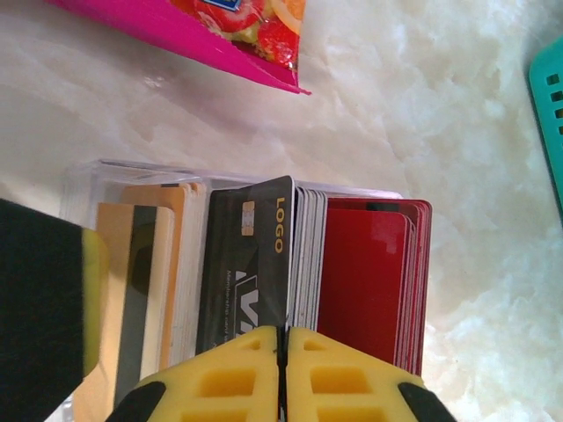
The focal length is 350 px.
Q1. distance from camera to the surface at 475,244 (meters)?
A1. 0.214 meters

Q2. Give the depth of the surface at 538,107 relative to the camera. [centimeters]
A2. 22.4 centimeters

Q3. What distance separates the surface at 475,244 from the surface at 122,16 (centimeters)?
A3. 22.0 centimeters

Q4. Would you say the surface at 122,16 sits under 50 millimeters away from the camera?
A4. No

